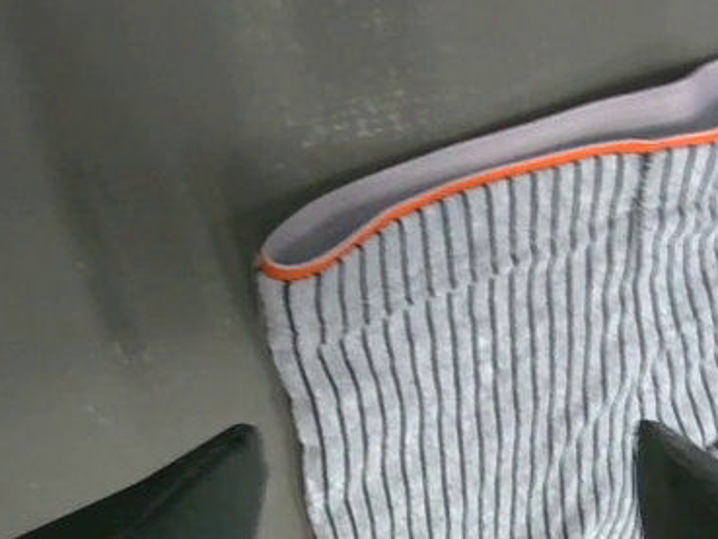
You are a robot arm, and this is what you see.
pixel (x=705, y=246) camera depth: 9.1 inches
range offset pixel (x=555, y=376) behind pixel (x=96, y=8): 3.2 inches
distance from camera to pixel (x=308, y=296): 6.8 inches
